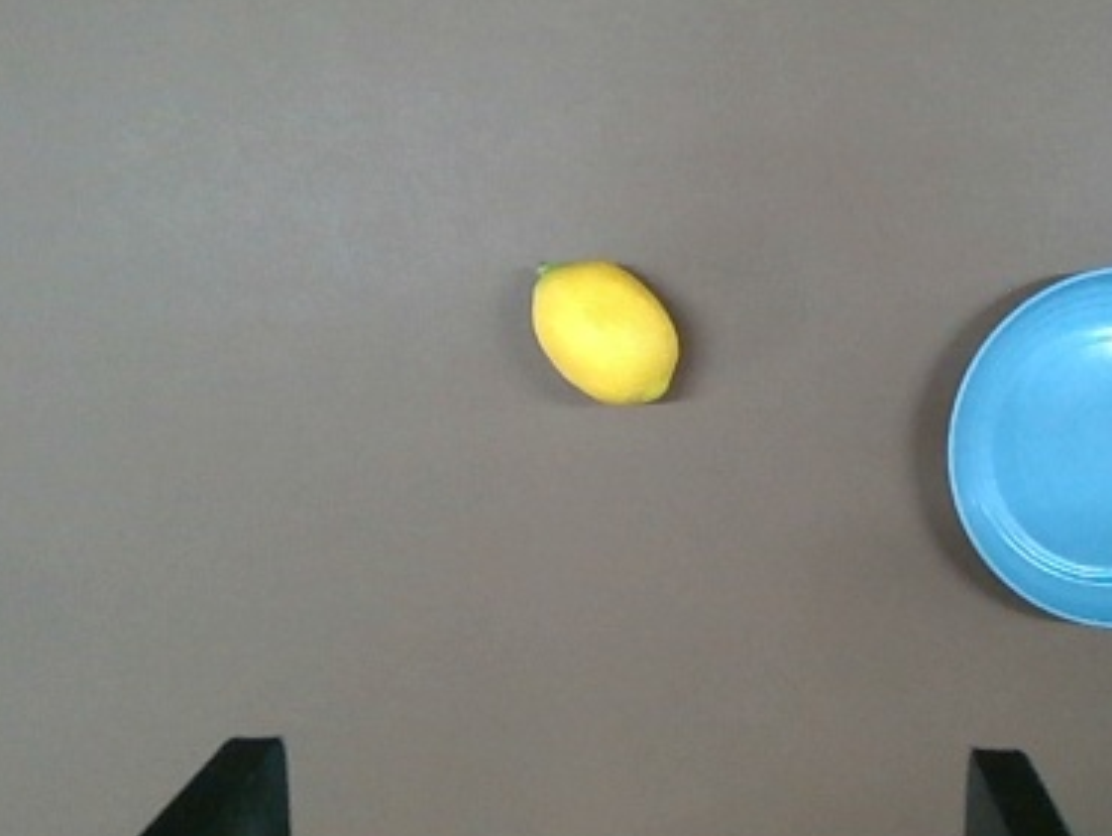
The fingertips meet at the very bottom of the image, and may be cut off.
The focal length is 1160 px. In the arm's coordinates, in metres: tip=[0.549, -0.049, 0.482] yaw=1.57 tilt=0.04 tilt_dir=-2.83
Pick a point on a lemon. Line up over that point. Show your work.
Lemon: at (605, 328)
Where the gripper would land: (696, 436)
Gap right in the picture ≈ -0.044 m
Gap up in the picture ≈ 0.063 m
Picture right, in the arm's axes = (cos(yaw), sin(yaw)) = (cos(1.57), sin(1.57)) = (0.001, 1.000)
Picture up, in the arm's axes = (-sin(yaw), cos(yaw)) = (-1.000, 0.001)
Move = gap right × picture right + gap up × picture up = -0.044 × (0.001, 1.000) + 0.063 × (-1.000, 0.001) = (-0.063, -0.044) m
Goal = tip + move = (0.549, -0.049) + (-0.063, -0.044) = (0.486, -0.093) m
Distance to move = √((-0.063)² + (-0.044)²) = 0.077 m
Lined up before the move (within 0.02 m)? 0.077 ≥ 0.02, so no
